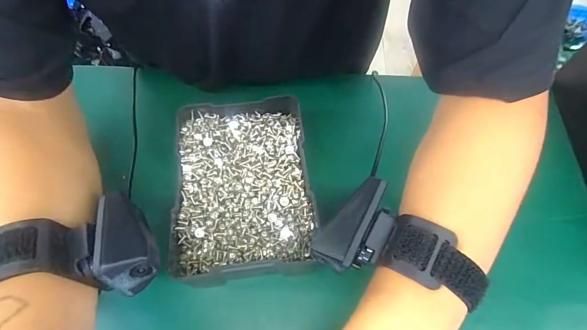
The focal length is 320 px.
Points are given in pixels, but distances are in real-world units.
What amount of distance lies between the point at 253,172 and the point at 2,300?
0.568ft

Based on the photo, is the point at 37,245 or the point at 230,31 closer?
the point at 37,245

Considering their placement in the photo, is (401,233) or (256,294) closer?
(401,233)

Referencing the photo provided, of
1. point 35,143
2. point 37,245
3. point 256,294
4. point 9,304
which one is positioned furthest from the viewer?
point 256,294

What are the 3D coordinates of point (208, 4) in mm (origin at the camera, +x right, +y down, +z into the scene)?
(-66, -125, 249)

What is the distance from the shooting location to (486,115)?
0.656 feet

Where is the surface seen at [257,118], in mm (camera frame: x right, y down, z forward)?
(-35, -45, 313)

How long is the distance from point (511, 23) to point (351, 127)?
192mm

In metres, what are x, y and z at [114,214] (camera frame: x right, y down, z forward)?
(-0.117, 0.032, 0.211)

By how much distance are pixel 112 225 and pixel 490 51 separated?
256 millimetres

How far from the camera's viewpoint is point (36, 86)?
0.232 m

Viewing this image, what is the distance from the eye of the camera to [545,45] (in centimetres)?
19.0

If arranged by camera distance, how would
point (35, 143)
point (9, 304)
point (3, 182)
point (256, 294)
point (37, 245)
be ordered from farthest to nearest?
point (256, 294)
point (35, 143)
point (3, 182)
point (37, 245)
point (9, 304)

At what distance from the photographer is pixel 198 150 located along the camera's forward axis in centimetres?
28.4

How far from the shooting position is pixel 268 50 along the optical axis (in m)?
0.304

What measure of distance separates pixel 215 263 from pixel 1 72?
19.7cm

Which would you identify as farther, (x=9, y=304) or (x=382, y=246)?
(x=382, y=246)

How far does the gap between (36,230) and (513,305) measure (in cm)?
34.9

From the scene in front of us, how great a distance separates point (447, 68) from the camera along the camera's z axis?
214 millimetres

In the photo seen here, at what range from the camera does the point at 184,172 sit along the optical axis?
0.898 feet

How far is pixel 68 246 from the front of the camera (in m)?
0.193

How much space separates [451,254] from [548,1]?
154 millimetres

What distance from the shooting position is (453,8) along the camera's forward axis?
0.193m
